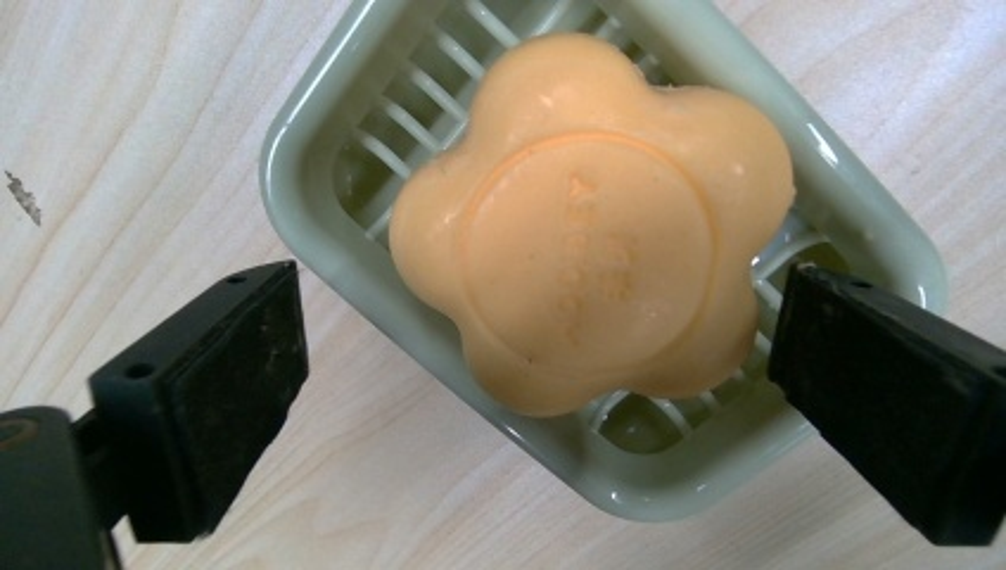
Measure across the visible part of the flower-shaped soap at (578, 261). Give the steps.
Real size ≈ 5.0 cm
Edge pixels: (517, 411), (650, 88)
Size in pixels = √((650 - 517)² + (411 - 88)²) = 349 px
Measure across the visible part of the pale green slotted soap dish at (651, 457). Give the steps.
Real size ≈ 8.5 cm
Edge pixels: (426, 367), (756, 52)
Size in pixels = √((756 - 426)² + (367 - 52)²) = 456 px
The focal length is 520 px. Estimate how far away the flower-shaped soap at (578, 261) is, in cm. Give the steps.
Depth = focal length · real size / size in pixels = 520 · 5.0 / 349 = 7.4 cm
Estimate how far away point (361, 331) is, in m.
0.15
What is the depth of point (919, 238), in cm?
9.1
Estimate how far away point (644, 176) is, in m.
0.07
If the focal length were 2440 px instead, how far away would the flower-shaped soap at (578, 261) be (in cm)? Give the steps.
Depth = focal length · real size / size in pixels = 2440 · 5.0 / 349 = 35.0 cm
